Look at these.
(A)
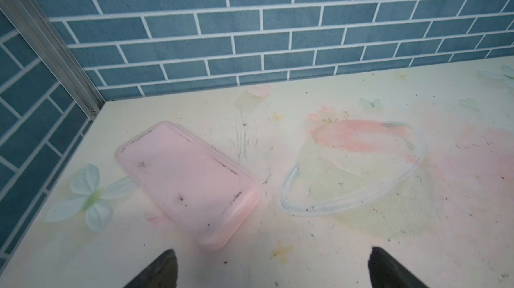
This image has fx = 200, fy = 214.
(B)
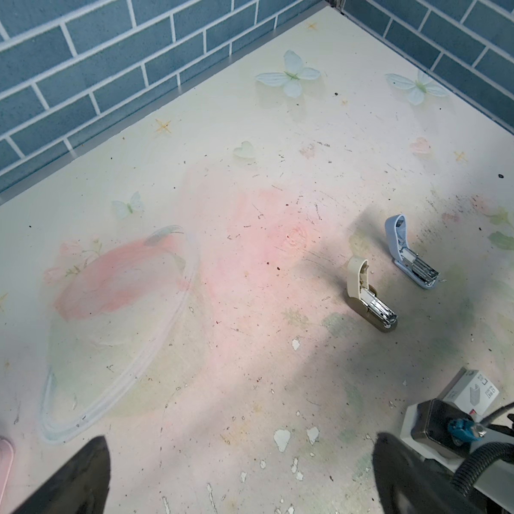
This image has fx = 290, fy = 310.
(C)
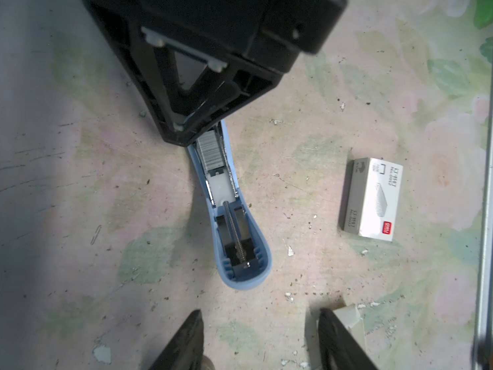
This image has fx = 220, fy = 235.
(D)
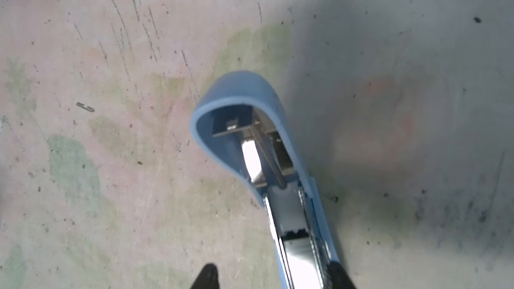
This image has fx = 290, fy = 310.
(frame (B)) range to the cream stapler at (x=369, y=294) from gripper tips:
32 cm
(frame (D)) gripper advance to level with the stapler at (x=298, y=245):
2 cm
